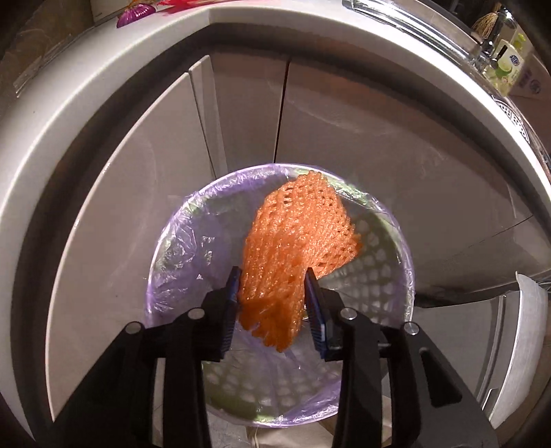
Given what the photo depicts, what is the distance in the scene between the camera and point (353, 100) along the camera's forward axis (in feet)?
0.555

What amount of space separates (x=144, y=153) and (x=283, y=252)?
128 millimetres

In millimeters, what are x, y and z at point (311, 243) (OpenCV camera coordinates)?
(23, 11, 122)

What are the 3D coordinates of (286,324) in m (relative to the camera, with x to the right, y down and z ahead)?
(0.007, 0.048, 0.095)

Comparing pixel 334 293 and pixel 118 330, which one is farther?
pixel 118 330

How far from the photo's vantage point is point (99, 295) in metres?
0.116

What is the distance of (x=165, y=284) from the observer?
6.71 inches

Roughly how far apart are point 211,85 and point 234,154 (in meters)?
0.126

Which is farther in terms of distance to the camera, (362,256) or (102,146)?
(362,256)

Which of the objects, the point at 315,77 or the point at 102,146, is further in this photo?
the point at 315,77

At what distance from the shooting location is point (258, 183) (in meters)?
0.219

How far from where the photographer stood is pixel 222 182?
20.9cm

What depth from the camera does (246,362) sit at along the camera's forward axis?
0.210 metres

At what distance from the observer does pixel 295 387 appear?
0.177 metres

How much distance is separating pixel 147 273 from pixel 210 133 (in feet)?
0.587

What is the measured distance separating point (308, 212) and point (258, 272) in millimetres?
52

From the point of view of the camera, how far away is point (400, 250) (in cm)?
20.2

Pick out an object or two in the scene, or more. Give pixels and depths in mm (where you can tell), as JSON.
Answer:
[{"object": "round trash bin", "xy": [179, 248], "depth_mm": 184}, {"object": "orange foam fruit net", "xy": [300, 234]}]
